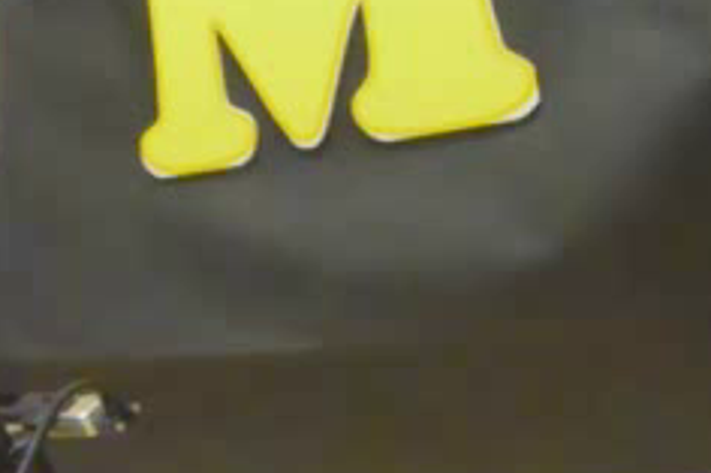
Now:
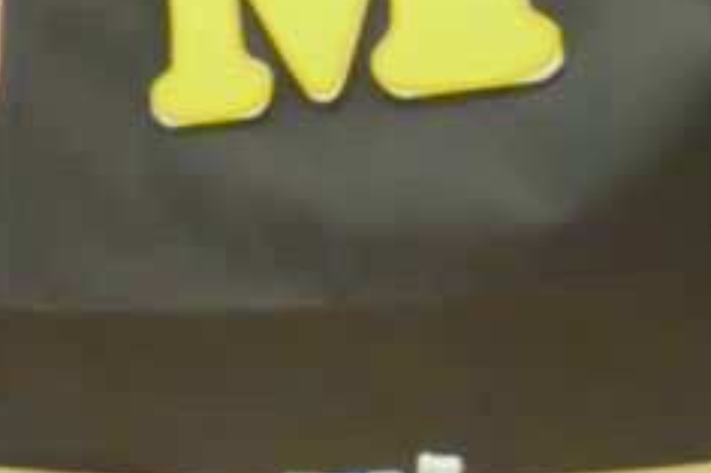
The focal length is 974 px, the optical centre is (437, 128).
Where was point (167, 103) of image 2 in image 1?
[156, 155]
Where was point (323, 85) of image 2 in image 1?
[307, 132]
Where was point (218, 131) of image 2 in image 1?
[207, 180]
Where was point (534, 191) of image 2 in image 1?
[519, 228]
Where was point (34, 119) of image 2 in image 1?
[29, 173]
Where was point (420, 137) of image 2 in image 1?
[403, 179]
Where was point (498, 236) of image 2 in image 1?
[486, 273]
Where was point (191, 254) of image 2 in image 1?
[187, 300]
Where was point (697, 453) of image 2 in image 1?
out of view
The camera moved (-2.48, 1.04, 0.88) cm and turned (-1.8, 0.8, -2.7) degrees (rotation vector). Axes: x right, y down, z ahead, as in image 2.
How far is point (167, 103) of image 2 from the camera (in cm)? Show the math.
In image 1: (156, 155)
Lens distortion: too large to triangulate
Depth ≈ 83.0 cm
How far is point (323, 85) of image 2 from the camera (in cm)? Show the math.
In image 1: (307, 132)
Lens distortion: small
Corrected for the turn = (307, 132) rotated by (1.8, -0.8, 2.7) degrees = (294, 95)
Shift in x = 294 - 323 = -29 px
Pixels from centre = 294 - 437 = -143 px
Depth = (focal length * move right - pixels from centre * move ahead) / shift = (974 * (-2.48) - (-143) * 0.88) / (-29) = (-2415.52 - (-125.84)) / (-29) = -2289.68 / (-29) = 79.0 cm
